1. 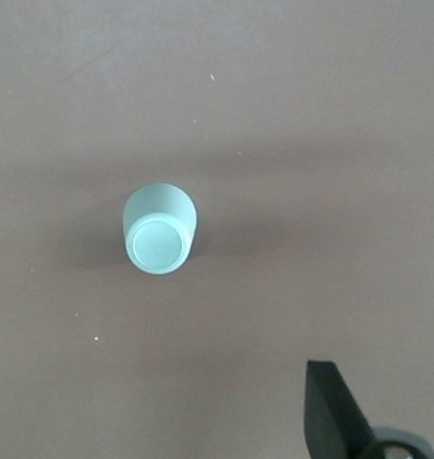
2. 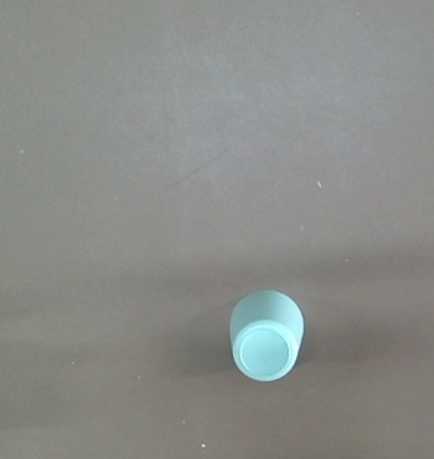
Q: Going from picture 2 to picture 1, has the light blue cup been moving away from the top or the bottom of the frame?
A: the bottom
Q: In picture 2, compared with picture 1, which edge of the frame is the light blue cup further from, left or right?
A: left
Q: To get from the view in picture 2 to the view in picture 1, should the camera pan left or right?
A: right
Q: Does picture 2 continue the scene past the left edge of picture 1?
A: yes
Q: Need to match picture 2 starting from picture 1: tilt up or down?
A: up
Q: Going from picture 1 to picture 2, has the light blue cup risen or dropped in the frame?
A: dropped
